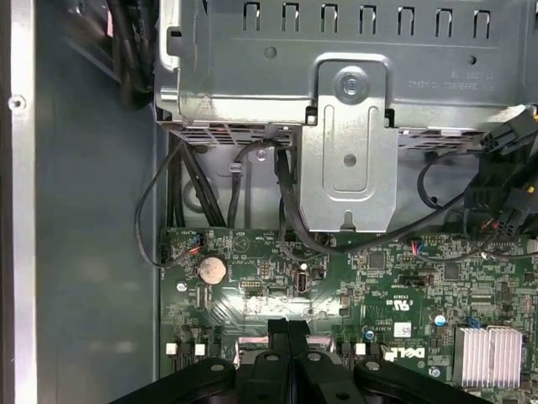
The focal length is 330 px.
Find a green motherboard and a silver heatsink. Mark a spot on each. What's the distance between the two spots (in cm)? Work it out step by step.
Green motherboard: pixel (380, 295), depth ≈ 25.6 cm
Silver heatsink: pixel (488, 353), depth ≈ 25.0 cm
Gap across the image ≈ 9.2 cm
Depth gap = 25.6 − 25.0 = 0.6 cm
Total distance = √(gap across the image² + depth gap²) = √(9.2² + 0.6²) = 9.2 cm
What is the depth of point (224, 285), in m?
0.25
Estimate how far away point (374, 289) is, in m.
0.26
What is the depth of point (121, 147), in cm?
18.4
